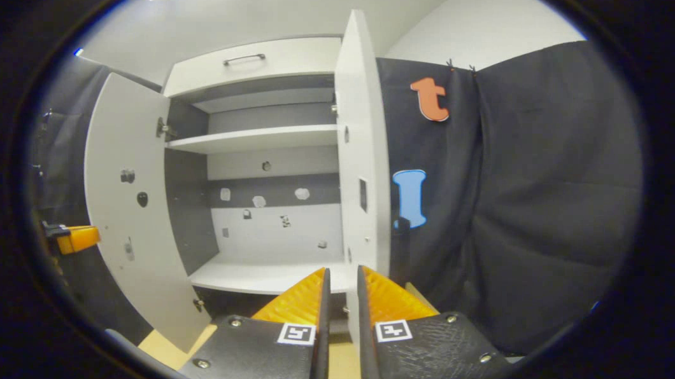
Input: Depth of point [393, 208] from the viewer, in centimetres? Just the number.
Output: 87.0
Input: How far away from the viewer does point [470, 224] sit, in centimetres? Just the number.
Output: 89.5
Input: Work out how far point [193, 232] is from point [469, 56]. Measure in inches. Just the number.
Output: 69.1
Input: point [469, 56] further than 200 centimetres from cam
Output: No
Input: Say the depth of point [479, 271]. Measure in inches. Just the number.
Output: 32.8
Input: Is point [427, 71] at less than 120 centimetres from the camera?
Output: Yes
